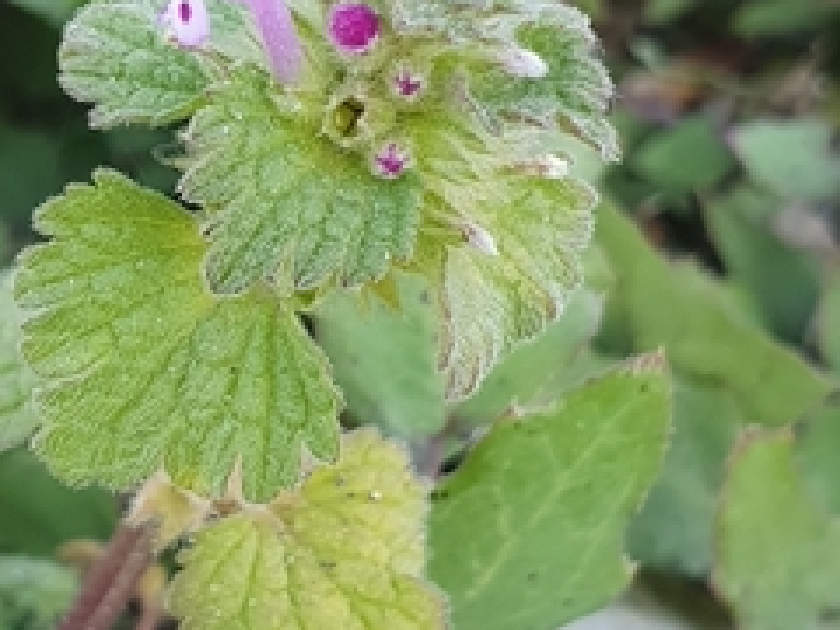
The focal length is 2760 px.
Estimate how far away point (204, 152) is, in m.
0.197
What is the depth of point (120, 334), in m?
0.205
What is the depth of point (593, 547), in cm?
24.2
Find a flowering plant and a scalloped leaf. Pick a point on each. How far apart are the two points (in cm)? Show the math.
Flowering plant: pixel (281, 211), depth ≈ 19.6 cm
Scalloped leaf: pixel (162, 355), depth ≈ 20.6 cm
Gap across the image ≈ 1.4 cm
Depth gap = 20.6 - 19.6 = 1.0 cm
Distance = sqrt(gap across the image^2 + depth gap^2) = sqrt(1.4^2 + 1.0^2) = 1.7 cm
